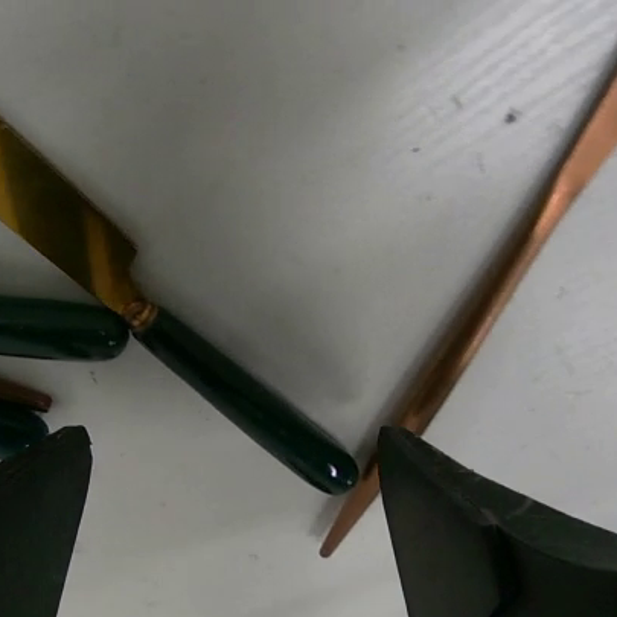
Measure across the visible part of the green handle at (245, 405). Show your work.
Actual size ≈ 1.2 cm
Endpoints: (233, 421), (263, 385)
Apparent size = √((263 − 233)² + (421 − 385)²) = 47 px
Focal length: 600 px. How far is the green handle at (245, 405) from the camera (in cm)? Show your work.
Depth = focal length × actual size / apparent size = 600 × 1.2 / 47 = 15.3 cm
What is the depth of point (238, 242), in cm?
12.7
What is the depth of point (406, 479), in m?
0.121
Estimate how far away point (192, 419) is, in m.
0.165
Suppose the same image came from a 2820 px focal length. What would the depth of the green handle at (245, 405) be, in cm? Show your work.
Depth = focal length × actual size / apparent size = 2820 × 1.2 / 47 = 72.0 cm
